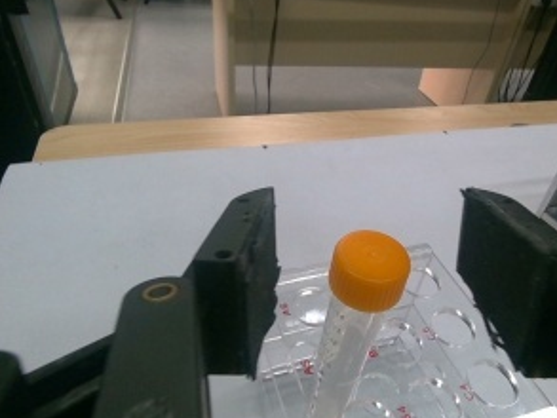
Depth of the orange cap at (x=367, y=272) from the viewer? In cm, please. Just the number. 10.1
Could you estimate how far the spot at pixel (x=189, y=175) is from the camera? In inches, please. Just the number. 13.5
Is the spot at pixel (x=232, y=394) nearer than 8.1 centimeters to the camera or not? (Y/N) N
